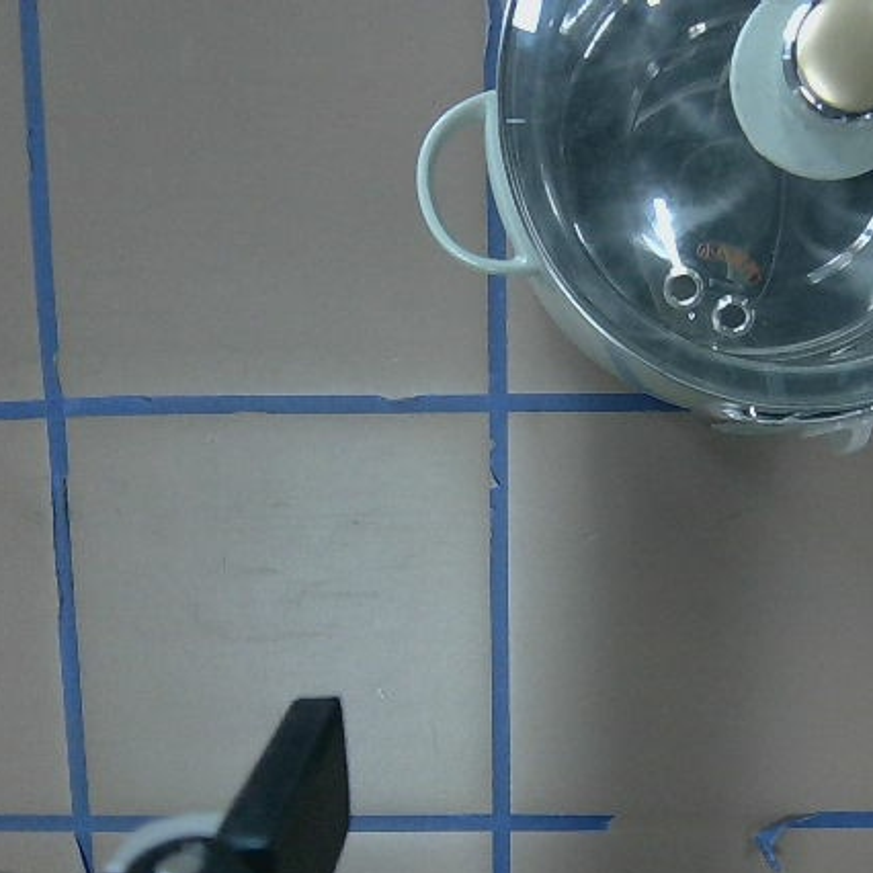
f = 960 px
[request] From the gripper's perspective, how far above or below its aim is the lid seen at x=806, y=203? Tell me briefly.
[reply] You need 4.3 in up.
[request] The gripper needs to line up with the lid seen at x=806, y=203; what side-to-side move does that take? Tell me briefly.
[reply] Probably 3.8 in right.
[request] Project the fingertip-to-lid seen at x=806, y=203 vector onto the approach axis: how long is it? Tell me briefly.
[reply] 12.9 in.
